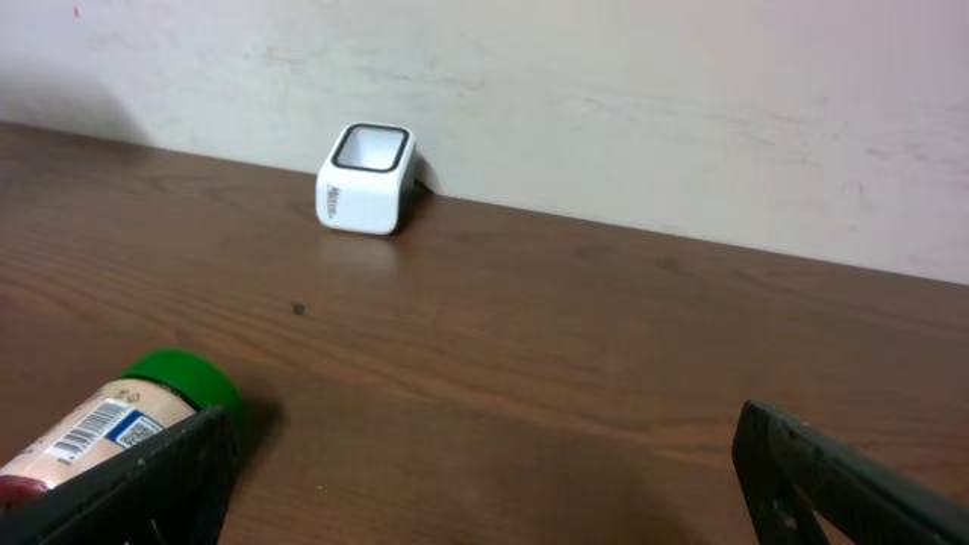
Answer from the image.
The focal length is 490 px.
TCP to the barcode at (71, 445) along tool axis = 77 millimeters.
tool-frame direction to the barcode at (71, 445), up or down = Down.
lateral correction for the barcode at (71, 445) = Left.
